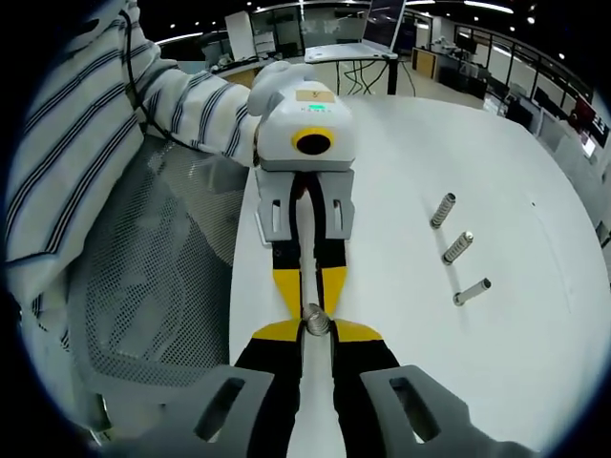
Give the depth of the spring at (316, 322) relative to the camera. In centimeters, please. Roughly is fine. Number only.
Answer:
12
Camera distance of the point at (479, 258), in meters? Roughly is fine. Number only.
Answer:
0.21
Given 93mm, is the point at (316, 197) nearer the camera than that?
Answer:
No
